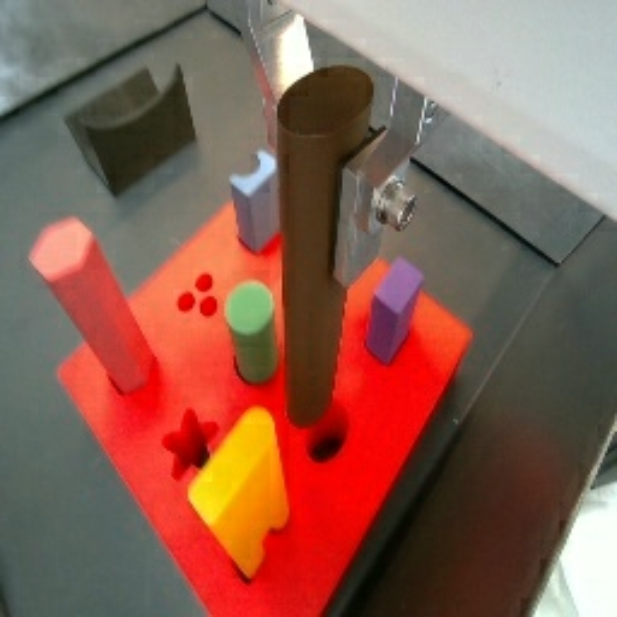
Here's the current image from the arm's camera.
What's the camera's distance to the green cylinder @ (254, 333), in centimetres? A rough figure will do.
24 centimetres

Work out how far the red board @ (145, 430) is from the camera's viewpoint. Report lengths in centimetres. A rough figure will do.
26 centimetres

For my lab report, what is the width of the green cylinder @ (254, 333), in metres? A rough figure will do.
0.03 metres

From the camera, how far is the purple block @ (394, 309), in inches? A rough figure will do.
10 inches

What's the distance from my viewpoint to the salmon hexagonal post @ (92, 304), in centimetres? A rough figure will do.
22 centimetres

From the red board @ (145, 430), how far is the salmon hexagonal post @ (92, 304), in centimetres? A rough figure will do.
8 centimetres

